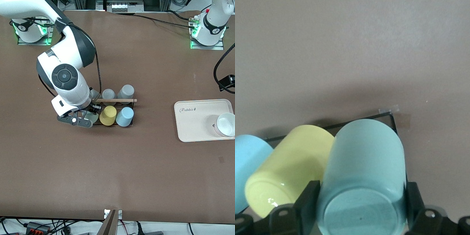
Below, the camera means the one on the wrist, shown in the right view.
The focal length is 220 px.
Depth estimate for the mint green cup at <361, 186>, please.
12.7 centimetres
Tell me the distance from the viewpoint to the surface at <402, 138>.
34.3 centimetres
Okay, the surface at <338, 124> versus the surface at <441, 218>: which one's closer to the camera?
The surface at <441, 218>
